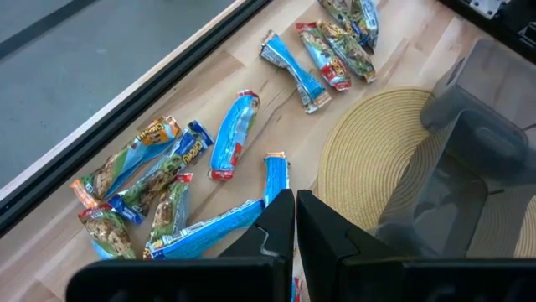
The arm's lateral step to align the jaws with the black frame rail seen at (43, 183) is 253 mm left.
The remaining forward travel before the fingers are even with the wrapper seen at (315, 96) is 292 mm.
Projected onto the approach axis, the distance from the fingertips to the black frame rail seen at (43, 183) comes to 161 mm.
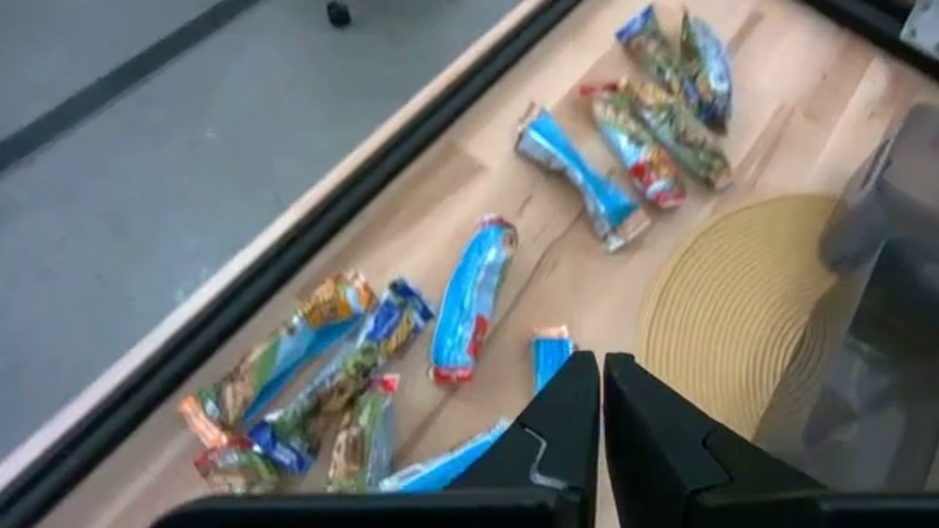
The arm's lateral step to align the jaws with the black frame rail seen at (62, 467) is 284 mm left.
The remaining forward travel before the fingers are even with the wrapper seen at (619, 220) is 318 mm.
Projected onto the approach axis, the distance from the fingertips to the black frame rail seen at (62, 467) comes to 154 mm.
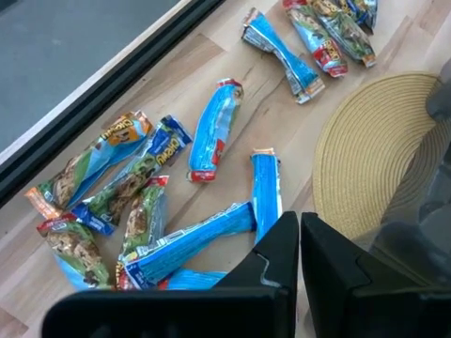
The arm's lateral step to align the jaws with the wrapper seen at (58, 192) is 206 mm left.
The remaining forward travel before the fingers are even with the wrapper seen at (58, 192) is 157 mm.
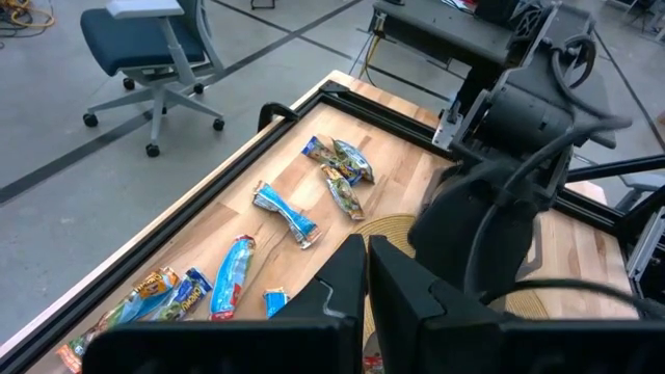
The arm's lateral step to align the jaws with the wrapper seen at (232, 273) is 145 mm left.
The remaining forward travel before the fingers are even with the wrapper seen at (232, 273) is 275 mm.
